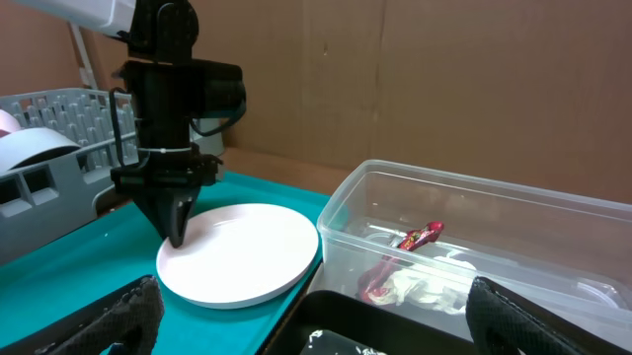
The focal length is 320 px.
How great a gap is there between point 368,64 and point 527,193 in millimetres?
328

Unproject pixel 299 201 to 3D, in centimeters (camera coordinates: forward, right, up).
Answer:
(51.4, -2.2, -4.1)

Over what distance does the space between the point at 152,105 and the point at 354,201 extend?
0.241m

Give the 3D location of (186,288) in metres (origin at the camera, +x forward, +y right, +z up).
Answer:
(0.321, -0.128, -0.113)

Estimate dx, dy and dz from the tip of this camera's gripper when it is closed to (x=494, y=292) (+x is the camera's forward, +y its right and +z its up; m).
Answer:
(-0.013, 0.047, 0.005)

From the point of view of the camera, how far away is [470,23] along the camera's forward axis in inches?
18.68

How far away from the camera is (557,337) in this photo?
0.061 m

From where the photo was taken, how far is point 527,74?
471mm

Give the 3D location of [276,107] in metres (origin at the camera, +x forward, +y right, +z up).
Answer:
(0.669, -0.078, 0.143)

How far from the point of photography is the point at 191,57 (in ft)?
1.056

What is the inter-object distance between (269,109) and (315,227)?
33.8cm

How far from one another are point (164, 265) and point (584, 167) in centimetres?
60.3

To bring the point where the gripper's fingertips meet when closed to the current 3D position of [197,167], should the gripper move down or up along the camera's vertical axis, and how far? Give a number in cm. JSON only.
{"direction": "up", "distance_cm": 4.5}

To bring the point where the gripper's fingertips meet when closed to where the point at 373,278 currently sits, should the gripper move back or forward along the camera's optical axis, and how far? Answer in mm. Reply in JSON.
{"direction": "forward", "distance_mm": 177}

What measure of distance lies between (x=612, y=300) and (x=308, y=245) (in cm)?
32.8

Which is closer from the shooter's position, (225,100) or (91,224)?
(225,100)

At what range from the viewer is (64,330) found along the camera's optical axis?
0.062 metres

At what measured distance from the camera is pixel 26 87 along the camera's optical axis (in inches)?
32.16

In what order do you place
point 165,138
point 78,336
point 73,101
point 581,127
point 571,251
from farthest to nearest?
point 73,101, point 581,127, point 571,251, point 165,138, point 78,336

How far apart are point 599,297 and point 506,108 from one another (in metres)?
0.285

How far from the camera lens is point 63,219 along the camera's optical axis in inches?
16.59

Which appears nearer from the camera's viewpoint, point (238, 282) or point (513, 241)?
point (238, 282)

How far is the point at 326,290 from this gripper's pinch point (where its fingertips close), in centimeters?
20.8

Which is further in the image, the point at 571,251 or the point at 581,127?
the point at 581,127

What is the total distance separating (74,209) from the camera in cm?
43.2

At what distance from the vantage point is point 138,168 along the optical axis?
1.128ft

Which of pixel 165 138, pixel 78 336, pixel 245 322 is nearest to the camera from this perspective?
pixel 78 336
